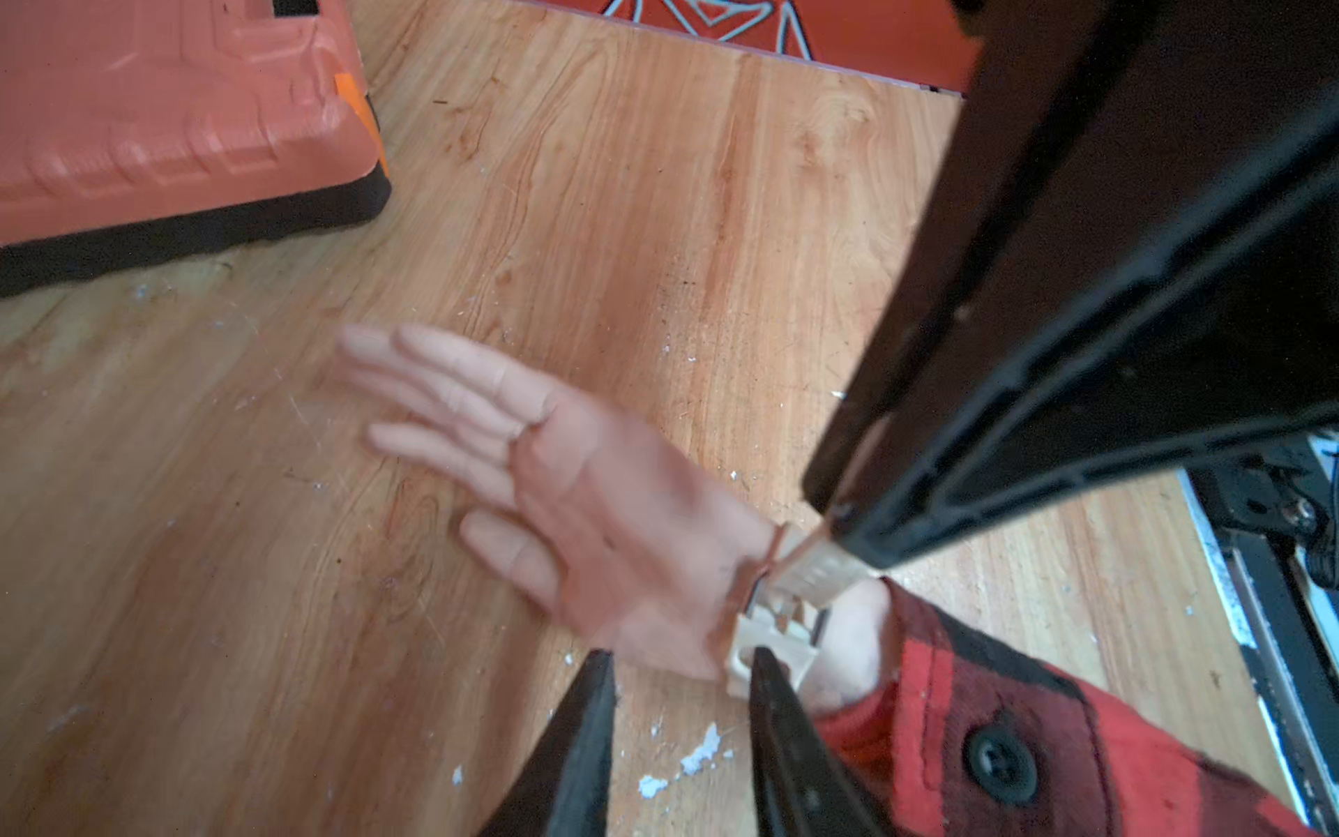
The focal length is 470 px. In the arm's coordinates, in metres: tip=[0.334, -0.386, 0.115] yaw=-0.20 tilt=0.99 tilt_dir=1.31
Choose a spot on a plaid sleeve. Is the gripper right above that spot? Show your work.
Plaid sleeve: pixel (1123, 780)
Going straight down, the gripper lands at: (655, 680)
Error right in the picture: about 0.109 m
Error up in the picture: about -0.022 m
Picture right, in the arm's axes = (cos(yaw), sin(yaw)) = (cos(-0.20), sin(-0.20)) = (0.980, -0.199)
Picture up, in the arm's axes = (-sin(yaw), cos(yaw)) = (0.199, 0.980)
Move = error right * picture right + error up * picture up = 0.109 * (0.980, -0.199) + (-0.022) * (0.199, 0.980) = (0.102, -0.043) m
New position = tip + move = (0.334, -0.386) + (0.102, -0.043) = (0.436, -0.429) m
Distance to move = sqrt(0.102^2 + (-0.043)^2) = 0.111 m
Lined up (within 0.02 m)? 0.111 >= 0.02, so no
